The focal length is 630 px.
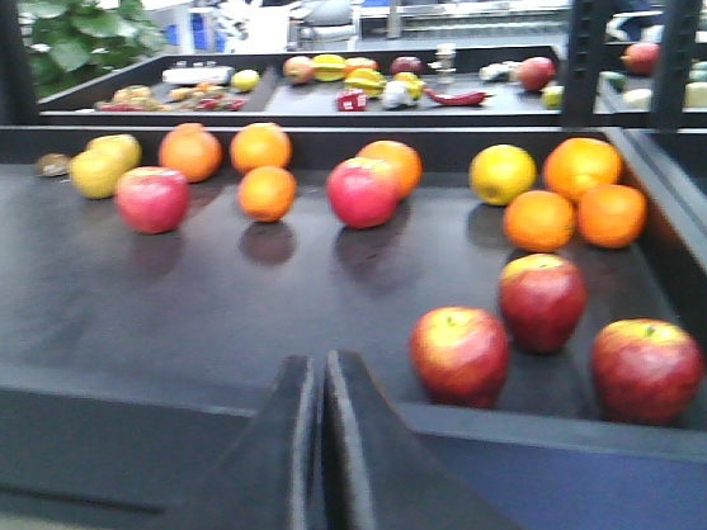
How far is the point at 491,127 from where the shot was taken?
1114mm

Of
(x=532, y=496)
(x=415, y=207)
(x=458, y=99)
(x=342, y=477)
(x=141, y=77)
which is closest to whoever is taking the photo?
(x=342, y=477)

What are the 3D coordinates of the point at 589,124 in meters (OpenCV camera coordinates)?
(0.372, -0.223, 1.012)

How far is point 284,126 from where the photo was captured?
1.167 metres

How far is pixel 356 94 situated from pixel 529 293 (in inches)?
34.43

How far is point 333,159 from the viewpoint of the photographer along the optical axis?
3.514 feet

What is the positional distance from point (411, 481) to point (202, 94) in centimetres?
162.2

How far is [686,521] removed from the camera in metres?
0.387

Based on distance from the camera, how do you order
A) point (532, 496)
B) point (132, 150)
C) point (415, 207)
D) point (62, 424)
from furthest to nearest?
point (132, 150)
point (415, 207)
point (62, 424)
point (532, 496)

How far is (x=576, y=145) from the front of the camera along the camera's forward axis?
0.868 m

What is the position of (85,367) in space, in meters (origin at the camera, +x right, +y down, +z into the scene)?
(-0.248, 0.095, 0.574)

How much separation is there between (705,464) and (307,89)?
149.1cm

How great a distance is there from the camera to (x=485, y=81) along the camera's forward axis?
1.667 metres

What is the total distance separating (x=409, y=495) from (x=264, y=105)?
150.9cm

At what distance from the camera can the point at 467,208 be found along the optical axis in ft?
2.968

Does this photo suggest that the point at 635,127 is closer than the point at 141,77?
Yes

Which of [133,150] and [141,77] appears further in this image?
[141,77]

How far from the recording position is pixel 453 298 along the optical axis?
0.672 metres

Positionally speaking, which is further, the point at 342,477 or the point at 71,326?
the point at 71,326

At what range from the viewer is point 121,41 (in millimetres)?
2614

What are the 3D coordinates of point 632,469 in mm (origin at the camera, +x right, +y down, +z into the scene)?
(160, 118, 379)

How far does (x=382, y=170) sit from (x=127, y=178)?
0.339 m

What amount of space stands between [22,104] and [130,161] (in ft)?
1.129
